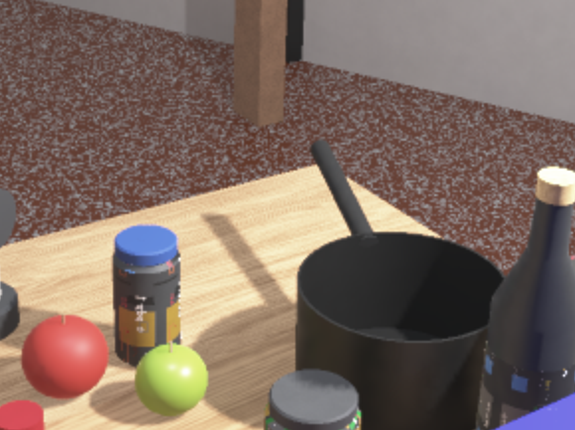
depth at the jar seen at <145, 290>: 112.2 centimeters
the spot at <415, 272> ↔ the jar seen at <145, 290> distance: 27.7 centimeters
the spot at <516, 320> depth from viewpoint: 91.3 centimeters
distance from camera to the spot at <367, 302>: 122.2 centimeters
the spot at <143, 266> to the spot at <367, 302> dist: 24.6 centimeters
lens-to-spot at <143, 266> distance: 111.4 centimeters
